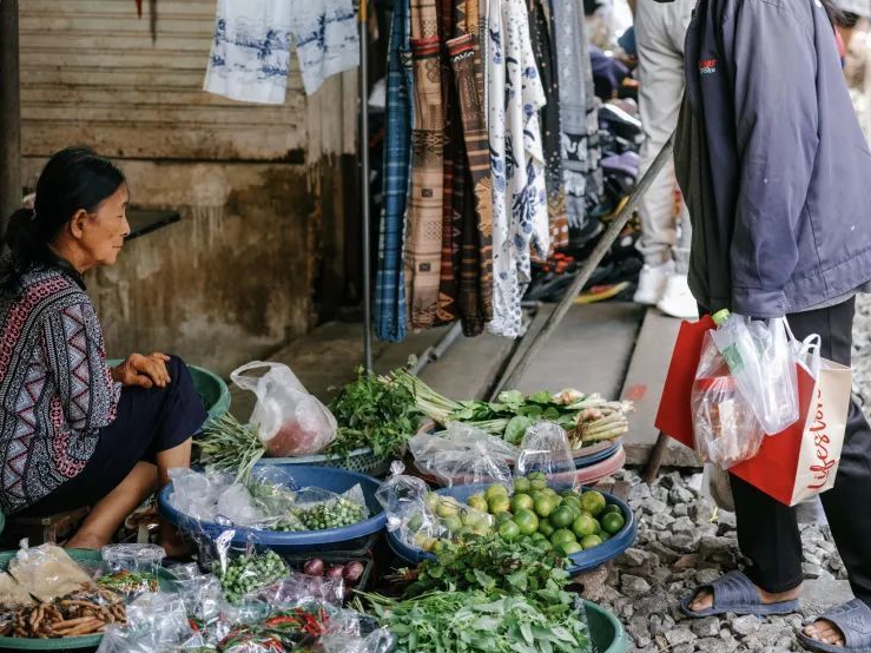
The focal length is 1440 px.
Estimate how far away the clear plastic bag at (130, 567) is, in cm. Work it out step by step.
Edges: (96, 574), (158, 574)
Physical size ~ 17.5 cm
Size in the image = 158 - 96 = 62 px
Depth = focal length * physical size / size in the image = 1440 * 17.5 / 62 = 406.5 cm
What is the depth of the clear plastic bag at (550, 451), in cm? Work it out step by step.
Edges: (548, 421), (548, 485)
Physical size ~ 21.8 cm
Size in the image = 485 - 421 = 64 px
Depth = focal length * physical size / size in the image = 1440 * 21.8 / 64 = 490.5 cm
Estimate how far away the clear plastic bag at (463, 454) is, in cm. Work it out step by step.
Edges: (413, 459), (517, 451)
Physical size ~ 35.3 cm
Size in the image = sqrt((517 - 413)**2 + (459 - 451)**2) = 104 px
Depth = focal length * physical size / size in the image = 1440 * 35.3 / 104 = 488.8 cm
